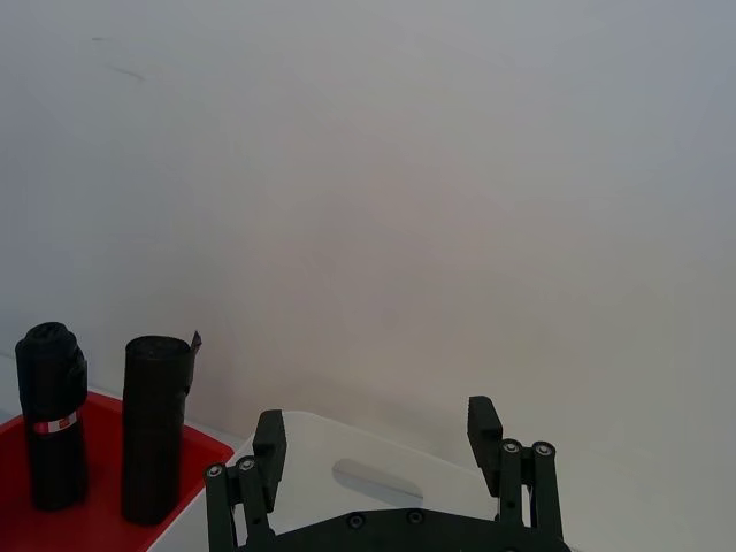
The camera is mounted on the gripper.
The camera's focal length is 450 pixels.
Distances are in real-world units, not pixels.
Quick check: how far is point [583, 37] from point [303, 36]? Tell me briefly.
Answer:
Between point [583, 37] and point [303, 36], the distance is 212 mm.
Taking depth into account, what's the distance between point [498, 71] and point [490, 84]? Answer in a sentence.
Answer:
A string stretched from point [498, 71] to point [490, 84] would measure 10 mm.
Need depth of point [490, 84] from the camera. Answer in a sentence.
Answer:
Seen from the camera, point [490, 84] lies at a depth of 343 mm.
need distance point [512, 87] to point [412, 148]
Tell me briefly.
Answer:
Point [512, 87] and point [412, 148] sit about 87 mm from each other.
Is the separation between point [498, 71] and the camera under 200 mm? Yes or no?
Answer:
No.
